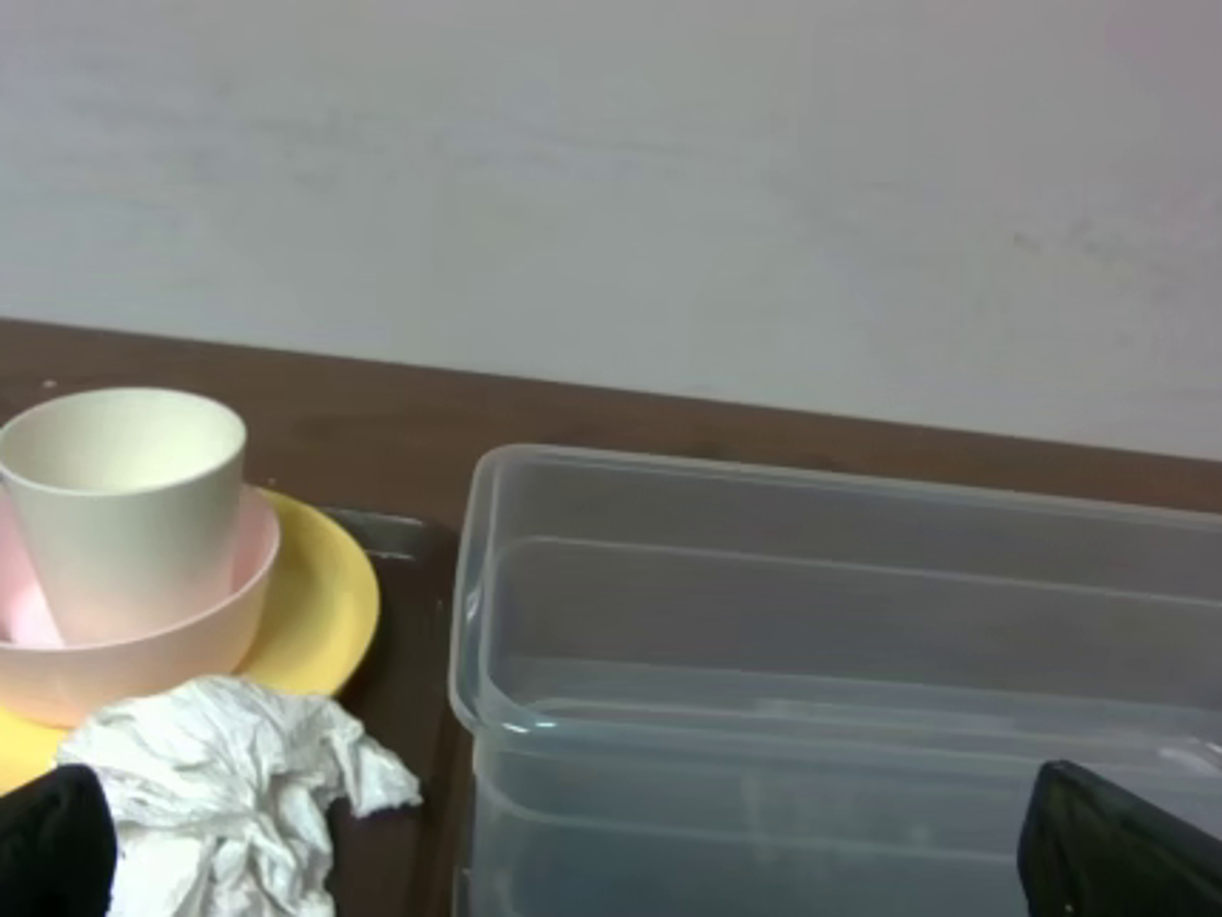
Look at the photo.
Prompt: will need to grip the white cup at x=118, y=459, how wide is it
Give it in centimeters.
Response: About 7.0 cm.

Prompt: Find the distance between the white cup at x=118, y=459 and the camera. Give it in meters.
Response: About 0.316 m.

